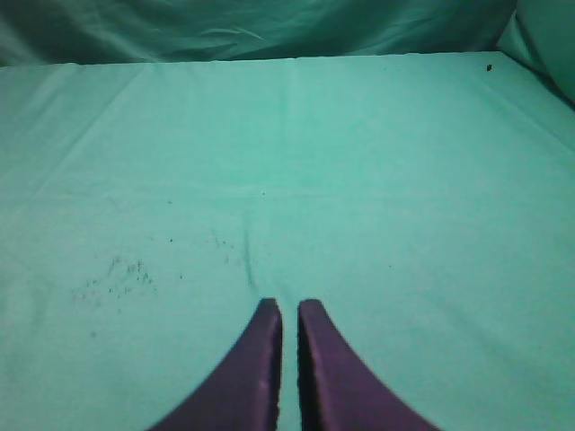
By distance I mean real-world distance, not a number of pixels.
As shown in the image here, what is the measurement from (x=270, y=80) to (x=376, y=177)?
0.275m

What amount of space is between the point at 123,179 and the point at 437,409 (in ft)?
1.131

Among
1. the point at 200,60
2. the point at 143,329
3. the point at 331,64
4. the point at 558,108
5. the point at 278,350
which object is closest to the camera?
the point at 278,350

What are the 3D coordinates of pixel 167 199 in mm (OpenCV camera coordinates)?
(-113, 0, 409)

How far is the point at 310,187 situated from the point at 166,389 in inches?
8.49

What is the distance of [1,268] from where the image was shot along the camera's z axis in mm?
349

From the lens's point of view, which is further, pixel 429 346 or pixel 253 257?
pixel 253 257

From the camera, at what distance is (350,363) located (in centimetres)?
8.3

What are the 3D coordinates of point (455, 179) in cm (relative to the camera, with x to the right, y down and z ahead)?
(15.2, -1.9, 40.7)

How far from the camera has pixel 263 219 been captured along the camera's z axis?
37.6cm

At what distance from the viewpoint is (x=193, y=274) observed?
1.083ft

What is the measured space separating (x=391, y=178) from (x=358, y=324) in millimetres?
172

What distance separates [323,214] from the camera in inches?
14.89

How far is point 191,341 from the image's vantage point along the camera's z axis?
0.283m

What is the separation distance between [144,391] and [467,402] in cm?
18.1

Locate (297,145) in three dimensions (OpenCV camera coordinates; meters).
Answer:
(0.009, -0.059, 0.474)

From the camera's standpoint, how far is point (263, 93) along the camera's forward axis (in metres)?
0.587

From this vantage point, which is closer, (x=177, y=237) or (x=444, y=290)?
(x=444, y=290)

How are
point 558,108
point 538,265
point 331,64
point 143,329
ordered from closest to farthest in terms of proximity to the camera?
point 143,329 < point 538,265 < point 558,108 < point 331,64

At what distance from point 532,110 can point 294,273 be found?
0.356 meters

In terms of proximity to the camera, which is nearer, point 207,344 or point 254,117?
point 207,344

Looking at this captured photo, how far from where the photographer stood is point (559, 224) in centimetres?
34.8

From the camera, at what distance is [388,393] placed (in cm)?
7.4
